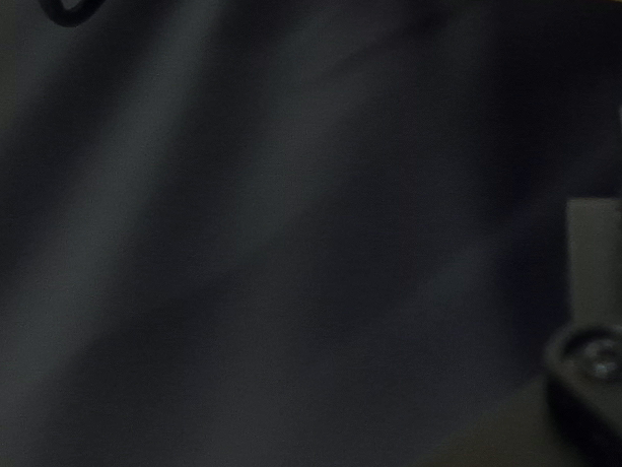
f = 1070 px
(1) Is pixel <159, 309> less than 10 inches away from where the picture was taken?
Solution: nope
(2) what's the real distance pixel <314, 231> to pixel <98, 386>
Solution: 6.5 inches
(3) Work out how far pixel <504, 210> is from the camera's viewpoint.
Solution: 29.2 inches
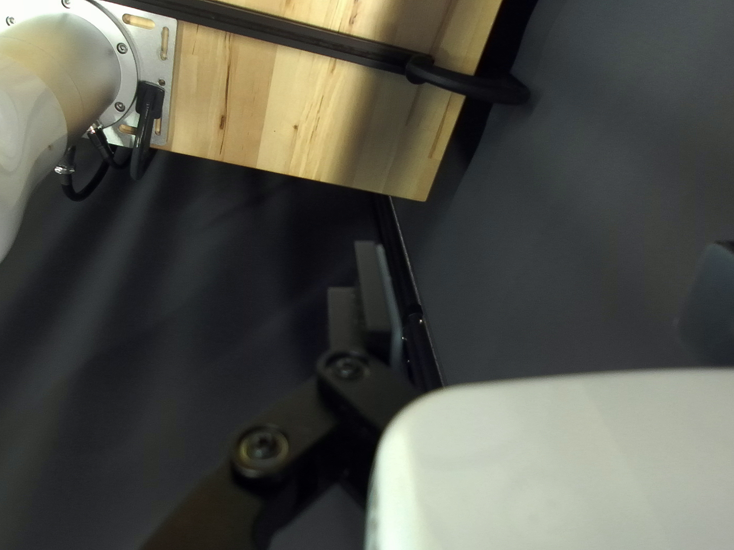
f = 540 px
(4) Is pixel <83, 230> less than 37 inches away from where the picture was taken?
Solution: yep
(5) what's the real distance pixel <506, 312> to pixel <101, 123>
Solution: 18.1 inches
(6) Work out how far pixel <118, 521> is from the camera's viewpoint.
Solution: 19.3 inches
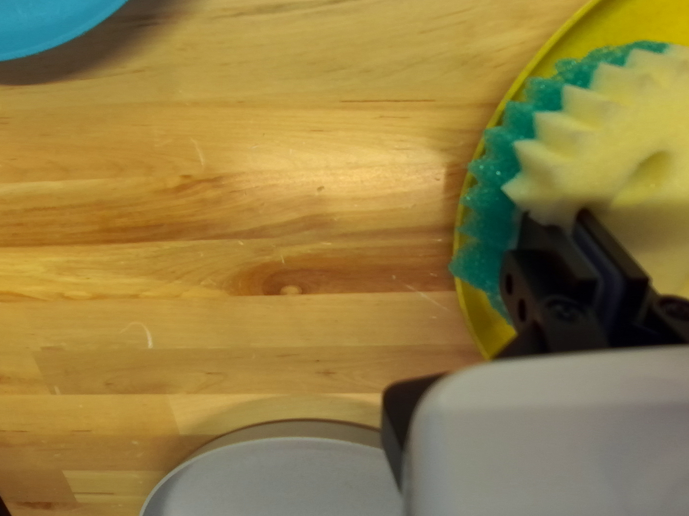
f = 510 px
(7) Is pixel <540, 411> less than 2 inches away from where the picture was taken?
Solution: nope
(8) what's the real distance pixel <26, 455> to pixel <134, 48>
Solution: 11.6 inches
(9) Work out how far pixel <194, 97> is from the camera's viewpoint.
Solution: 8.9 inches
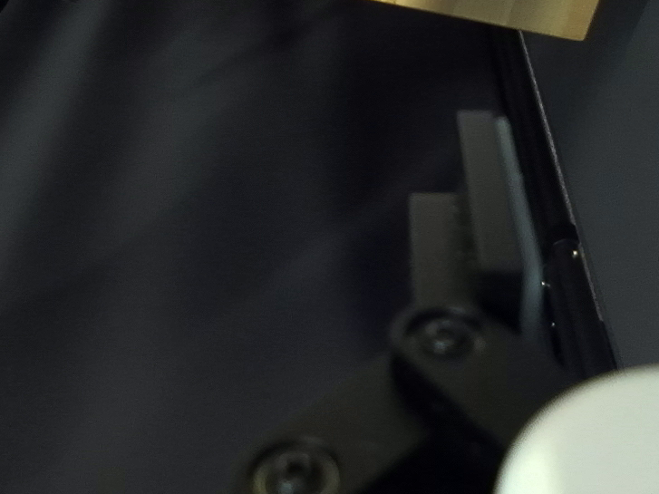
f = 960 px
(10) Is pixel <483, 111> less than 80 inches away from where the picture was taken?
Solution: yep
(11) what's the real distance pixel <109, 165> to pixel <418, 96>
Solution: 10.9 inches
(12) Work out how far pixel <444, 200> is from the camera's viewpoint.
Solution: 5.3 inches
